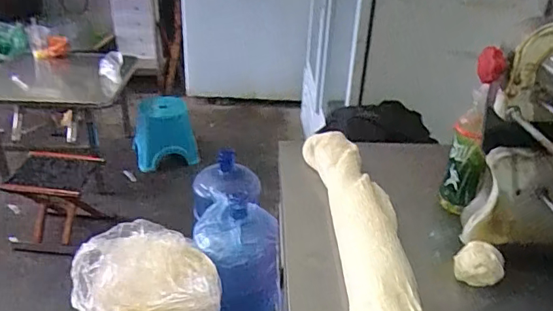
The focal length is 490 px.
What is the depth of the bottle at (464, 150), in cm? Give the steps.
Edge pixels: (485, 84), (454, 214)
Actual size ≈ 22.2 cm
Apparent size = √((485 − 454)² + (214 − 84)²) = 134 px
Distance = focal length × actual size ÷ apparent size = 490 × 22.2 ÷ 134 = 81.2 cm
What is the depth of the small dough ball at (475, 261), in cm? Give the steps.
Edge pixels: (453, 264), (504, 264)
Actual size ≈ 7.5 cm
Apparent size = 504 − 453 = 51 px
Distance = focal length × actual size ÷ apparent size = 490 × 7.5 ÷ 51 = 72.1 cm
